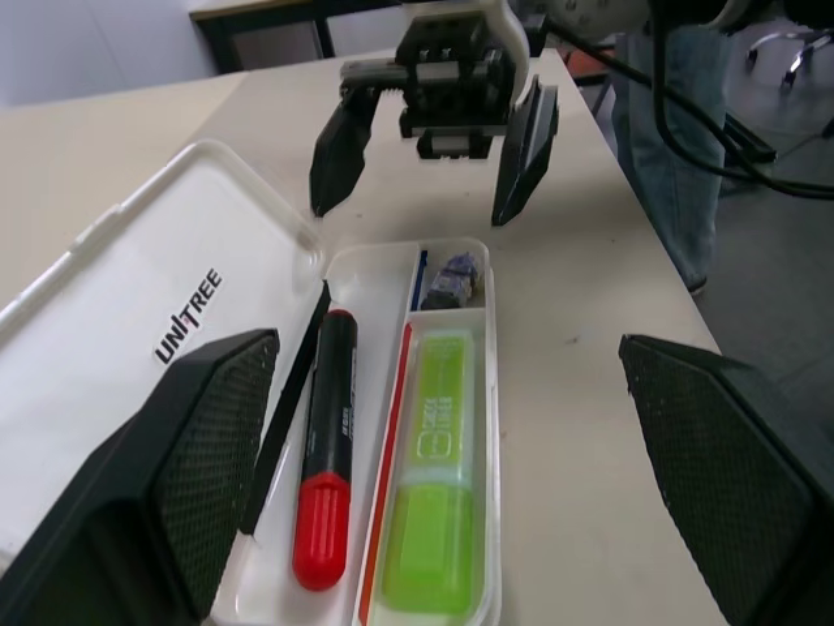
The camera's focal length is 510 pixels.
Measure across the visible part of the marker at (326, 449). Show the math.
True size ≈ 1.7 cm
Endpoints: (306, 448), (350, 452)
Size in pixels = √((350 - 306)² + (452 - 448)²) = 44 px
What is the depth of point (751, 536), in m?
0.064
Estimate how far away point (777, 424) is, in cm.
6.3
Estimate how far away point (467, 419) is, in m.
0.204
